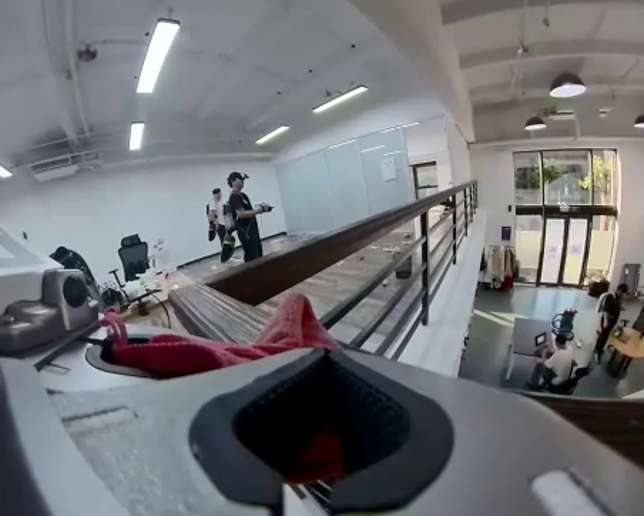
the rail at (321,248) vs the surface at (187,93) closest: The rail at (321,248)
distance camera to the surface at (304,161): 5.3 m
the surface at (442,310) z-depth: 1.5 m
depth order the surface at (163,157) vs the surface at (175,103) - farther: The surface at (163,157)
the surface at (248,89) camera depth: 3.5 m
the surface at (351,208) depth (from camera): 5.0 m
